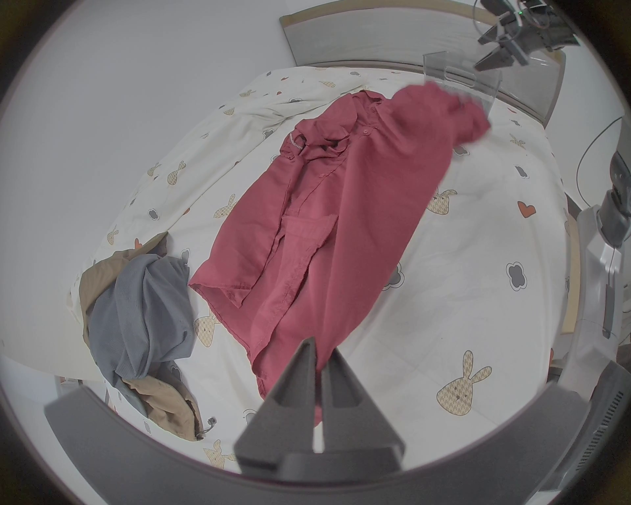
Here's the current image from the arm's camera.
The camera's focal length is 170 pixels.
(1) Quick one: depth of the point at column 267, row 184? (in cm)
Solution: About 30.5cm.
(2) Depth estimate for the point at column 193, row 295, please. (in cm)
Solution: About 29.3cm.
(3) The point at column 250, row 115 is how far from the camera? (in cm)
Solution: About 40.3cm.
